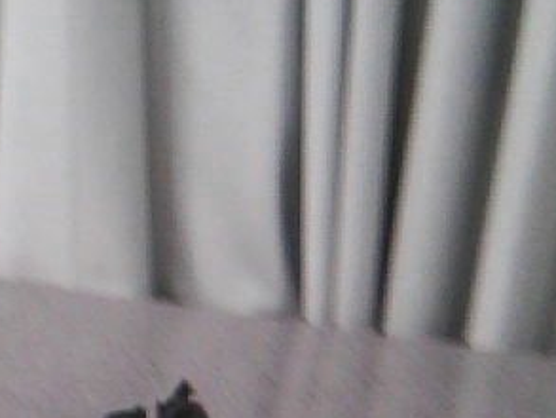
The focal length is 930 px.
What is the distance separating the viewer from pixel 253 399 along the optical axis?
0.522 metres

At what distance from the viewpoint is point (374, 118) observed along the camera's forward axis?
2.197 feet

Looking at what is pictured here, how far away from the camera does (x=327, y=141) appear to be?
671mm

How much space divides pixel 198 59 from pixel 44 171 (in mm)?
143

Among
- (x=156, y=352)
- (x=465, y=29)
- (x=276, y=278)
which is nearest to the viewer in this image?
(x=156, y=352)

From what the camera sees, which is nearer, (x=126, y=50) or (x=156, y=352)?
(x=156, y=352)

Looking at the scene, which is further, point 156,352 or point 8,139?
point 8,139

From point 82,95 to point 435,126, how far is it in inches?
9.88

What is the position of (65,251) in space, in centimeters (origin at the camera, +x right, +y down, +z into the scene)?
(-16.0, 3.2, 68.8)

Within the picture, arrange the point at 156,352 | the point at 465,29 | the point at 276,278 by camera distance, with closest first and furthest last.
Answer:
the point at 156,352
the point at 465,29
the point at 276,278

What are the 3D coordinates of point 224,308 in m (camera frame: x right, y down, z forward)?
(-0.042, 0.078, 0.730)

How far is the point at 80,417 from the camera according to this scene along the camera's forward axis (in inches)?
18.47

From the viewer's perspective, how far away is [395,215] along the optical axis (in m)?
0.700

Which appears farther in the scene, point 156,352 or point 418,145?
point 418,145

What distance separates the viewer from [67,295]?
2.191 ft

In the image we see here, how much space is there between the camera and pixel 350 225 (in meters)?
0.682

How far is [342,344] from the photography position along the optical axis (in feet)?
2.084

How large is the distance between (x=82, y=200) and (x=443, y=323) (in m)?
0.281

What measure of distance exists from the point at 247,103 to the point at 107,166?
0.373 ft

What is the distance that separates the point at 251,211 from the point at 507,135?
18.8 centimetres

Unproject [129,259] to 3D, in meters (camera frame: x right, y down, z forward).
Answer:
(-0.112, 0.038, 0.695)

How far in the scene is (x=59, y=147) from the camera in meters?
0.672
